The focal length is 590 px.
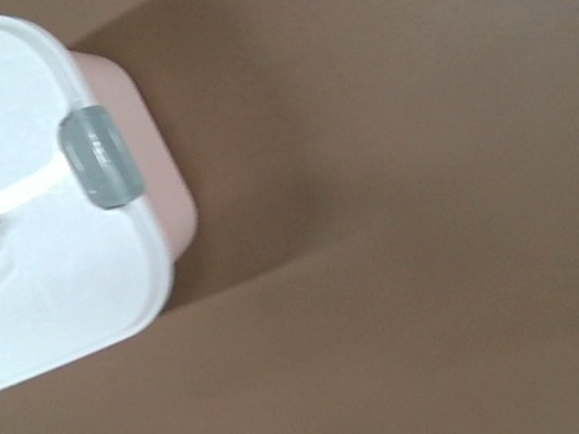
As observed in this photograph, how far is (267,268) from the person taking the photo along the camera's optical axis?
0.548 m

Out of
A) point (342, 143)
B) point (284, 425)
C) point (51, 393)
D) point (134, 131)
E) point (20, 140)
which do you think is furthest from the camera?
point (51, 393)

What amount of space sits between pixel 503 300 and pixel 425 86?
0.643ft

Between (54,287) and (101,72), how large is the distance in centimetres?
17.0

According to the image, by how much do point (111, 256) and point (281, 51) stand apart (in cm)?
22.3

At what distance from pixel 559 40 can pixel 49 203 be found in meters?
0.390

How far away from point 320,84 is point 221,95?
3.42 inches

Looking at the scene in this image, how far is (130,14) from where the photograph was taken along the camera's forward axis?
0.513 metres

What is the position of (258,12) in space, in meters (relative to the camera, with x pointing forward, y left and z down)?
(0.491, 0.026, -0.168)

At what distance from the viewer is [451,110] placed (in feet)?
1.573

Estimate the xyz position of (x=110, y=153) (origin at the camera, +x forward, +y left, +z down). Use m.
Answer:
(0.379, 0.115, -0.041)

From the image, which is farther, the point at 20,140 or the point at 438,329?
the point at 438,329

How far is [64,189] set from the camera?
15.35 inches

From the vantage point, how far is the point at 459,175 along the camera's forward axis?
491mm

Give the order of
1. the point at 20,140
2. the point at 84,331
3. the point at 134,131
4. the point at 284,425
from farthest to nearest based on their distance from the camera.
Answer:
the point at 284,425, the point at 134,131, the point at 84,331, the point at 20,140

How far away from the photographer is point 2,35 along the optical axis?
0.372 metres

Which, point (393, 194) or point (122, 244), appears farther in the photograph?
point (393, 194)

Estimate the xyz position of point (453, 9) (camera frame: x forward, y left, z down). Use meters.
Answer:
(0.461, -0.126, -0.159)

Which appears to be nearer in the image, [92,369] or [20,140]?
[20,140]

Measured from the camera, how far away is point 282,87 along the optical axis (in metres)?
0.503

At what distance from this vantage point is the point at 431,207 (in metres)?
0.503

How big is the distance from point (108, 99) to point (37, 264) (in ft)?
0.430

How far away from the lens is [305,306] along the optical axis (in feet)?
1.803
